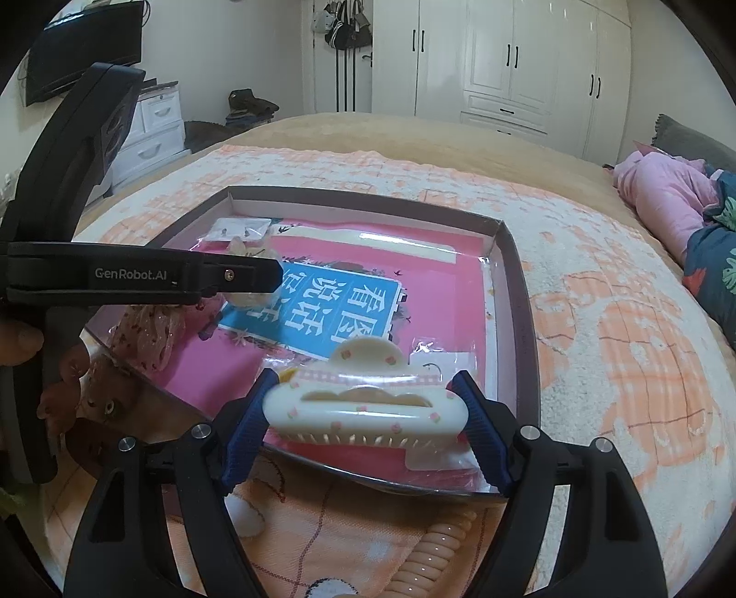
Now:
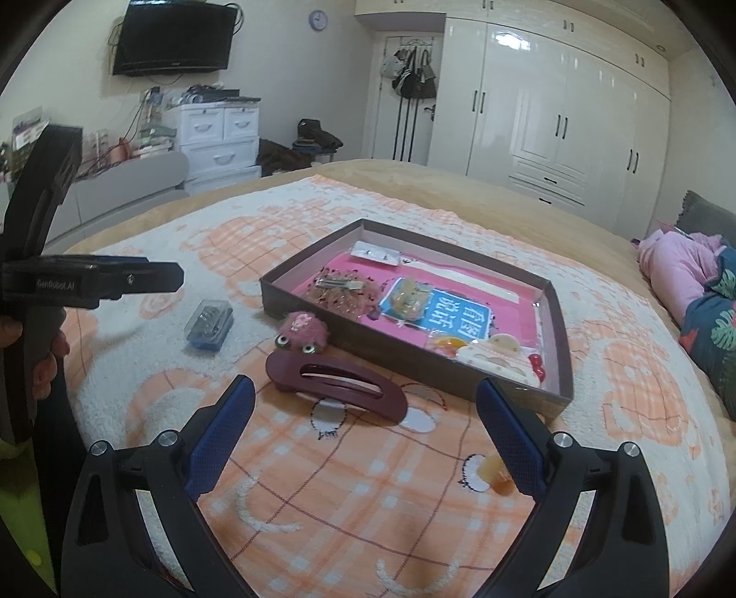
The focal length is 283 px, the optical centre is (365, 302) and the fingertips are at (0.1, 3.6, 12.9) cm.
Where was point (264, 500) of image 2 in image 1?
out of view
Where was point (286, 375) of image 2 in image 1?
[82, 456]
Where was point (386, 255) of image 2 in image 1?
[247, 229]
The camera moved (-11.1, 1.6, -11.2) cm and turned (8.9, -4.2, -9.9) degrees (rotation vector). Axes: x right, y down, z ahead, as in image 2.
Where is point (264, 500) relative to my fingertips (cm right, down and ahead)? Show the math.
In image 1: out of view, so can't triangulate
Estimated depth ≈ 12.6 cm
Right of the camera ≈ -5.9 cm
Down from the camera ≈ 11.5 cm
From the fingertips = (right, down, depth) - fingertips = (-5.9, 11.5, 12.6) - (0.1, 3.6, 12.9) = (-6.0, 7.9, -0.3) cm
Between the fingers? no
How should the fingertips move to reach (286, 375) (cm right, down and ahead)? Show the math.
In image 1: (82, 456)
Lens distortion: too large to triangulate
Estimated depth ≈ 18.7 cm
Right of the camera ≈ -5.5 cm
Down from the camera ≈ 5.1 cm
From the fingertips = (right, down, depth) - fingertips = (-5.5, 5.1, 18.7) - (0.1, 3.6, 12.9) = (-5.6, 1.5, 5.8) cm
Between the fingers? no
